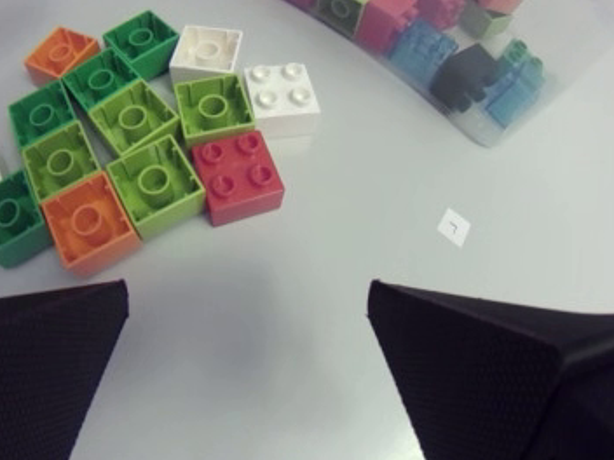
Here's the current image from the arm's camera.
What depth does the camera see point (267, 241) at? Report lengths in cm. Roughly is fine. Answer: roughly 17 centimetres
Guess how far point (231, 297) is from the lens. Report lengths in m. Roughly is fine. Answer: roughly 0.16 metres
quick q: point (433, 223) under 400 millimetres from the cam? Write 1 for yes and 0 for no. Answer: 1
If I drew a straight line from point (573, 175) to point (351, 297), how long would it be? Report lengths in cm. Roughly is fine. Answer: roughly 18 centimetres
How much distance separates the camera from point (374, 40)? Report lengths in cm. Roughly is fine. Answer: roughly 21 centimetres
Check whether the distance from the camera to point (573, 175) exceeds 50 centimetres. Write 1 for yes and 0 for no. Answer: 0
